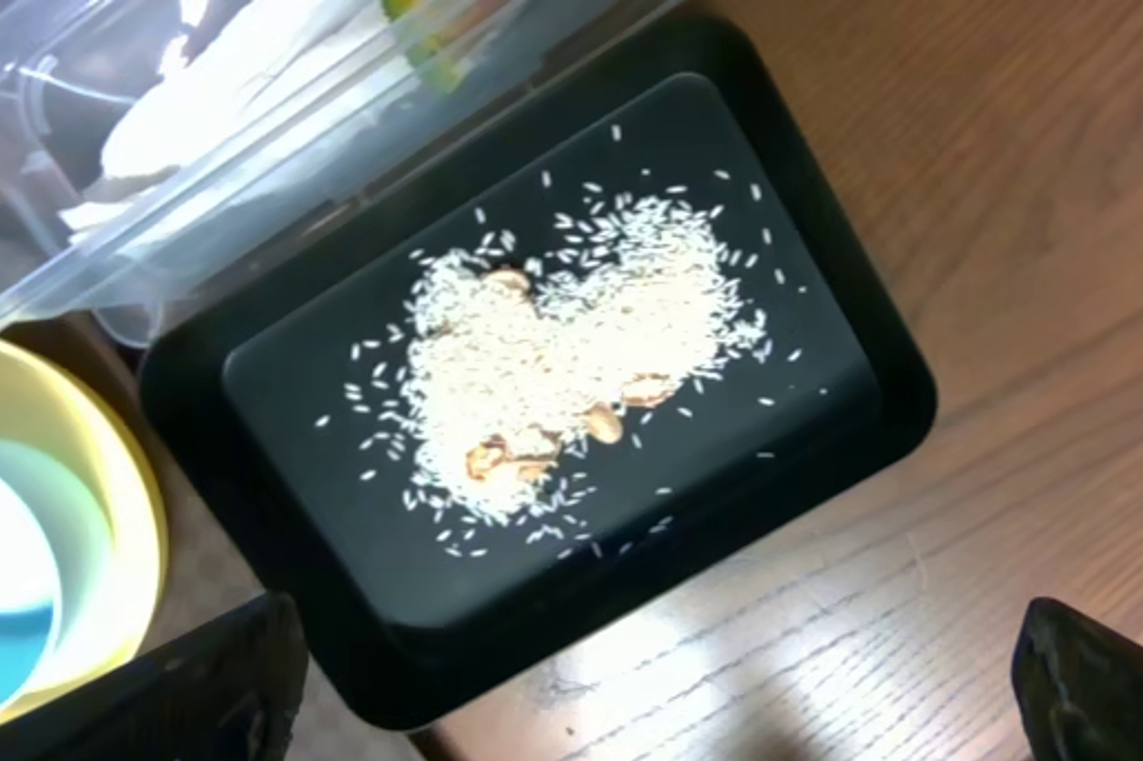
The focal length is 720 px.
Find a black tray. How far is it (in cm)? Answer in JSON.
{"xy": [427, 622], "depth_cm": 33.0}
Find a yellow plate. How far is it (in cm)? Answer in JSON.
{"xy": [18, 400], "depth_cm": 30.8}
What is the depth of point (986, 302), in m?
0.310
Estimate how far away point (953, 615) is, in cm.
33.1
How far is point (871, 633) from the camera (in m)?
0.332
